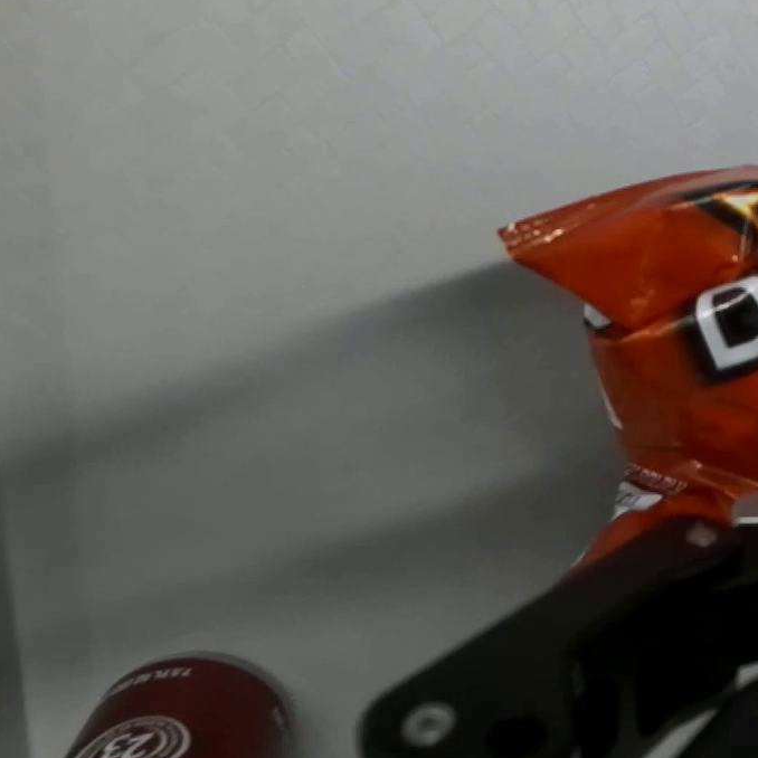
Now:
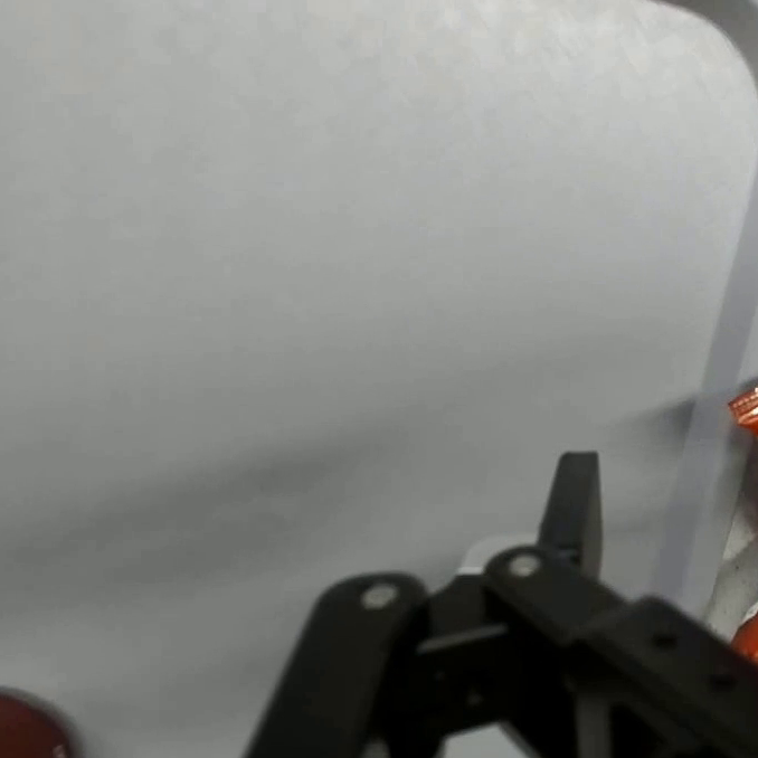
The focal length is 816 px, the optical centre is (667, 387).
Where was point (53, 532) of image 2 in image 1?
[248, 484]
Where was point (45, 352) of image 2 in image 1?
[226, 283]
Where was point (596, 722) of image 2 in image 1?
on the gripper
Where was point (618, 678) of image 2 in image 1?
on the gripper
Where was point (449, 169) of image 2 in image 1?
[655, 33]
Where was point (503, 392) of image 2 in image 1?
hidden
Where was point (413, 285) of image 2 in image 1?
[618, 173]
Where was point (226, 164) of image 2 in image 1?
[411, 46]
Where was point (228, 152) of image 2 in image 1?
[413, 31]
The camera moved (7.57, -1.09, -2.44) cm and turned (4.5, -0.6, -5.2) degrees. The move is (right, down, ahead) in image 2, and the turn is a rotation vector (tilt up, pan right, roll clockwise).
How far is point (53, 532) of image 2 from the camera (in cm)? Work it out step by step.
Same point in image 1: (248, 484)
Lens distortion: small
Corrected for the turn = (248, 484) rotated by (-4.5, 0.6, 5.2) degrees = (244, 511)
Parallax in x = 244 - 53 = 191 px
Pixels from centre = 244 - 667 = -423 px
Depth = (focal length * move right - pixels from centre * move ahead) / parallax = (816 * 7.57 - (-423) * (-2.44)) / 191 = (6177.12 - 1032.12) / 191 = 5145 / 191 = 26.9 cm
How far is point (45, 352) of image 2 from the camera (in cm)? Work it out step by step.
Same point in image 1: (226, 283)
Lens distortion: small
Corrected for the turn = (226, 283) rotated by (-4.5, 0.6, 5.2) degrees = (249, 309)
Parallax in x = 249 - 45 = 204 px
Pixels from centre = 249 - 667 = -418 px
Depth = (focal length * move right - pixels from centre * move ahead) / parallax = (816 * 7.57 - (-418) * (-2.44)) / 204 = (6177.12 - 1019.92) / 204 = 5157.2 / 204 = 25.3 cm
